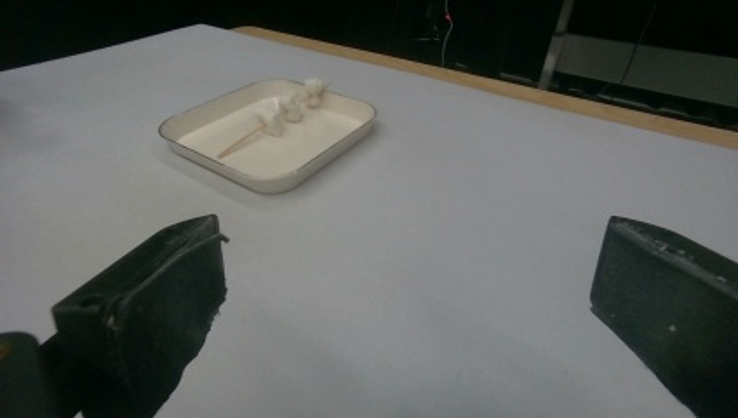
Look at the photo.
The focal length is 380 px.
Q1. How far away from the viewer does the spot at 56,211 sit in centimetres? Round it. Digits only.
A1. 26

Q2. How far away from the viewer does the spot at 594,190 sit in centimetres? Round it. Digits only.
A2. 28

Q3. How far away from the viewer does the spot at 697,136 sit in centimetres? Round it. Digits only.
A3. 37

